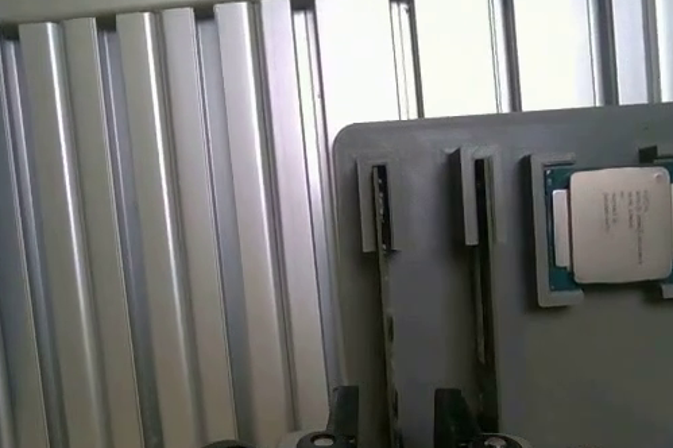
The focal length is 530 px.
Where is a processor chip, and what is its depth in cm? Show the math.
Position in the image: (621, 226)
Opposite edges: (617, 167), (625, 282)
Size in pixels = sqrt((625 - 617)^2 + (282 - 167)^2) = 115 px
Real size: about 4.2 cm
Distance = focal length * real size / size in pixels = 530 * 4.2 / 115 = 19.4 cm
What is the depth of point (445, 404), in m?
0.14
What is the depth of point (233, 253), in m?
0.22
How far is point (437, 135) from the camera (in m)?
0.21
